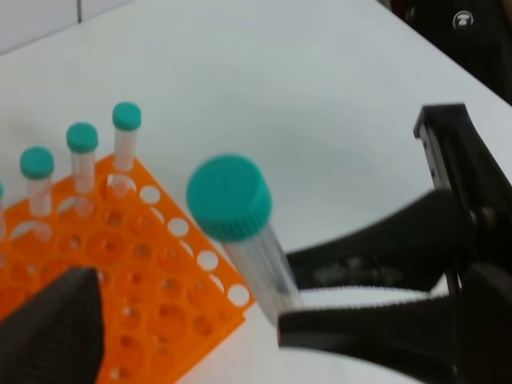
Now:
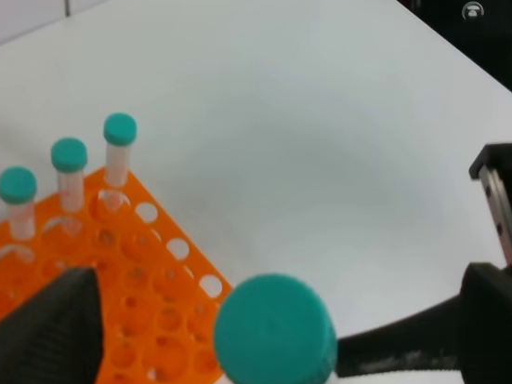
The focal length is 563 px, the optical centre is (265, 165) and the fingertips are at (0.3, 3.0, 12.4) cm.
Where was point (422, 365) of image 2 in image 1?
[366, 278]
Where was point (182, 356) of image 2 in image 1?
[182, 322]
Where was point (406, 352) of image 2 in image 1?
[348, 258]
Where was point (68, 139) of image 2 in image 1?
[81, 123]
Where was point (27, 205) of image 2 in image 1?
[45, 182]
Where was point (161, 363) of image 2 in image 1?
[164, 331]
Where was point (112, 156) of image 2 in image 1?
[120, 142]
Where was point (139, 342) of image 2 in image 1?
[144, 311]
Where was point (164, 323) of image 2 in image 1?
[166, 292]
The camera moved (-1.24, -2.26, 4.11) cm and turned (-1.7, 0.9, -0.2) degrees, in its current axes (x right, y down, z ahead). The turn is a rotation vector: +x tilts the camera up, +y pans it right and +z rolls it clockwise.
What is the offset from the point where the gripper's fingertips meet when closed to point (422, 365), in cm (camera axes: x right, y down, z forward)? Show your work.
Same point in image 1: (366, 278)
Lens distortion: small
Corrected for the turn = (366, 278) rotated by (1.7, -0.9, 0.2) degrees = (356, 261)
Parallax in y = 261 − 365 = -104 px
Pixels from centre = 261 − 165 = 96 px
Depth = (focal length × move down − pixels from centre × move ahead) ÷ parallax = (563 × (-2.26) − 96 × 4.11) ÷ (-104) = (-1272.38 − 394.56) ÷ (-104) = -1666.94 ÷ (-104) = 16.0 cm
Right of the camera = (x − centre x) × depth ÷ focal length = (422 − 265) × 16.0 ÷ 563 = 4.5 cm
Down from the camera = (y − centre y) × depth ÷ focal length = (365 − 165) × 16.0 ÷ 563 = 5.7 cm
Offset = (right, down, depth) − fingertips = (4.5, 5.7, 16.0) − (0.3, 3.0, 12.4) = (4.2, 2.7, 3.6) cm
Would the fingertips close on that exact spot? no
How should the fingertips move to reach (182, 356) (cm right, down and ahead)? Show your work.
Same point in image 1: (182, 322)
Lens distortion: small
Corrected for the turn = (182, 322) rotated by (1.7, -0.9, 0.2) degrees = (173, 304)
Parallax in y = 304 − 356 = -52 px
Pixels from centre = 304 − 165 = 139 px
Depth = (focal length × move down − pixels from centre × move ahead) ÷ parallax = (563 × (-2.26) − 139 × 4.11) ÷ (-52) = (-1272.38 − 571.29) ÷ (-52) = -1843.67 ÷ (-52) = 35.5 cm
Right of the camera = (x − centre x) × depth ÷ focal length = (182 − 265) × 35.5 ÷ 563 = -5.2 cm
Down from the camera = (y − centre y) × depth ÷ focal length = (356 − 165) × 35.5 ÷ 563 = 12.0 cm
Offset = (right, down, depth) − fingertips = (-5.2, 12.0, 35.5) − (0.3, 3.0, 12.4) = (-5.5, 9.0, 23.1) cm
Would the fingertips close on that exact spot? no
